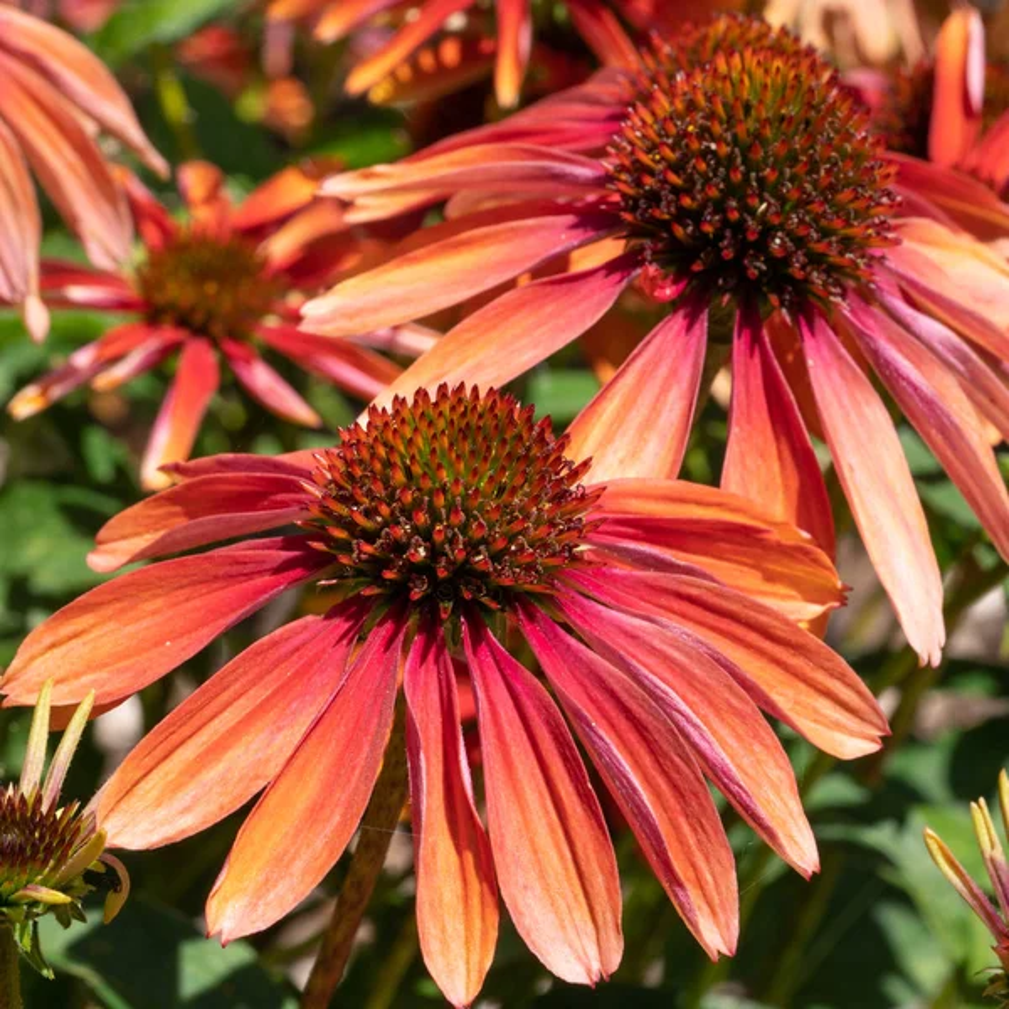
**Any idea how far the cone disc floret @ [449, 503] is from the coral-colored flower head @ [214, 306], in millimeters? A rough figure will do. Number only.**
117

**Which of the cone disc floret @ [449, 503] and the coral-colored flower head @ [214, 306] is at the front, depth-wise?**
cone disc floret

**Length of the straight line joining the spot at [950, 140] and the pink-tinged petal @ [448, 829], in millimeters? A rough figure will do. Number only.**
142

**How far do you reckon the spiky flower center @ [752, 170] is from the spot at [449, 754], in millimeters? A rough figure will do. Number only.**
89

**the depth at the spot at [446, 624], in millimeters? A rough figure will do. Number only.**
263

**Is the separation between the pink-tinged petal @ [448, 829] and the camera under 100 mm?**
no

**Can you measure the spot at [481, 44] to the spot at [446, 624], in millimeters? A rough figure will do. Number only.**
152

